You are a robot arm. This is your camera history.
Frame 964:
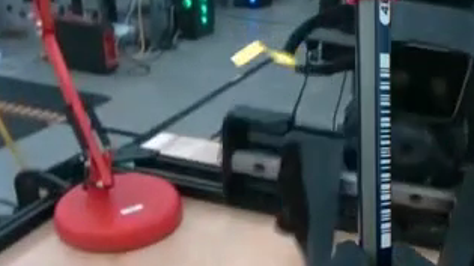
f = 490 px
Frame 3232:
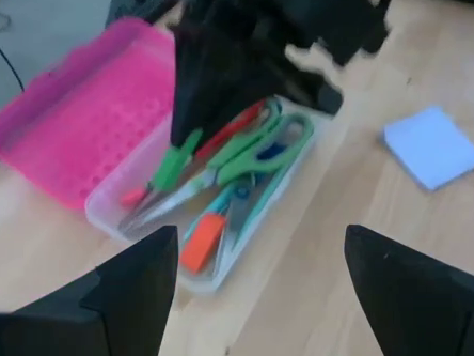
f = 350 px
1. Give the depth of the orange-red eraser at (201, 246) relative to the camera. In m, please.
around 0.280m
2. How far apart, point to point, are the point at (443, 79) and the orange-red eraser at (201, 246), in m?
around 0.342m
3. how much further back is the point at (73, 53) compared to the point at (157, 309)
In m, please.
around 0.286m
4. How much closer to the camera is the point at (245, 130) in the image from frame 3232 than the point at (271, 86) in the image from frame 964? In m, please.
3.538m
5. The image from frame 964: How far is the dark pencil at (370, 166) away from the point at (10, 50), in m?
around 4.959m
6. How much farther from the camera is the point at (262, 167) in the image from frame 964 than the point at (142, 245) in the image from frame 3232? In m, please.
0.174m
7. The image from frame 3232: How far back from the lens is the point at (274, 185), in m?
around 0.290m
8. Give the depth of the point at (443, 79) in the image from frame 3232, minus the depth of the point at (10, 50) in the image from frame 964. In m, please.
-4.229m
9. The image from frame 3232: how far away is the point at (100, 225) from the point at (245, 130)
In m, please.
around 0.150m
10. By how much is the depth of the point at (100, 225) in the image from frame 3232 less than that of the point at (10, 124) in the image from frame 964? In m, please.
2.898m
